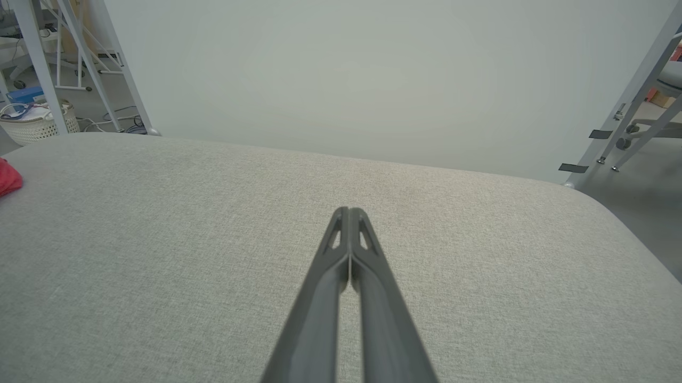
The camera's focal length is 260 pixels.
Input: Can you estimate how far the spot at pixel 291,77 is from the spot at pixel 169,360, in inches? Answer in JSON.
Output: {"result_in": 22.8}
Input: Which of these is closer to the viewer: the spot at pixel 291,77 or the spot at pixel 378,180? Answer in JSON.
Output: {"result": "spot at pixel 378,180"}
Input: Camera-to-spot at pixel 271,288 range, in inches? Answer in JSON.
Output: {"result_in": 9.5}
Input: Between the spot at pixel 71,156 and the spot at pixel 169,360, what's closest to the camera? Answer in JSON.
Output: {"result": "spot at pixel 169,360"}
Input: How far away does the spot at pixel 358,16 sit from the point where this was shot, in inches? Answer in JSON.
Output: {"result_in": 20.1}
Input: Say the depth of the spot at pixel 70,53. In inches, please. Answer in JSON.
Output: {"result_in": 74.5}
Input: The spot at pixel 358,16 from the spot at pixel 70,53, distance, in inches? Answer in JSON.
Output: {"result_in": 104.0}
